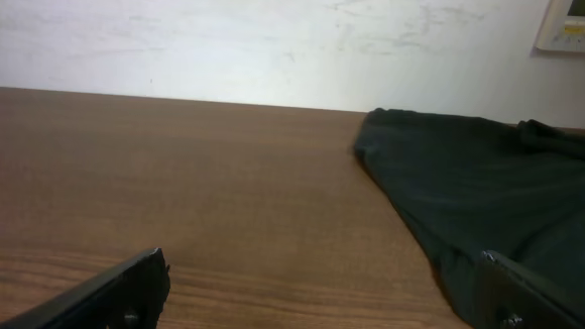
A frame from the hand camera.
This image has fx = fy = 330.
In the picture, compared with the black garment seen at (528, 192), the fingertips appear lower.
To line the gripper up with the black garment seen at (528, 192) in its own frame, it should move 10 inches right and 6 inches down.
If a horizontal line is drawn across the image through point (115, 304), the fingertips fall above it.
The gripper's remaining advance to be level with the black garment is 10 inches.
